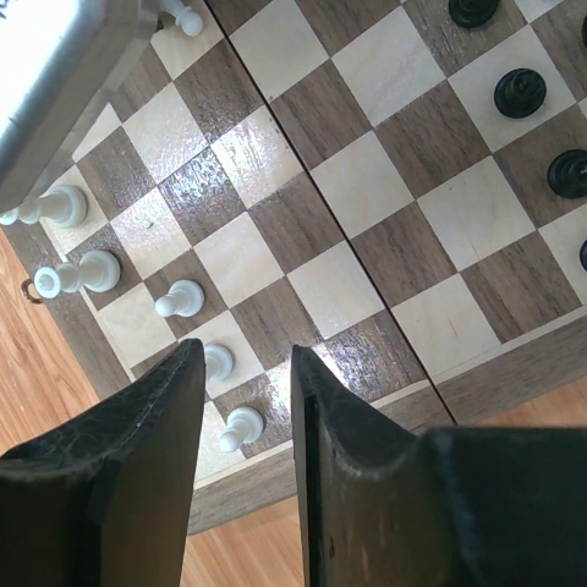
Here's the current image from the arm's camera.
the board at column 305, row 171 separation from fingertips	9 cm
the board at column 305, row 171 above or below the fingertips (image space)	above
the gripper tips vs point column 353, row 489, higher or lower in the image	higher
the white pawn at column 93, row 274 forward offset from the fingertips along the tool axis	7 cm
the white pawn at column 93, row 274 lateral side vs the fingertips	left
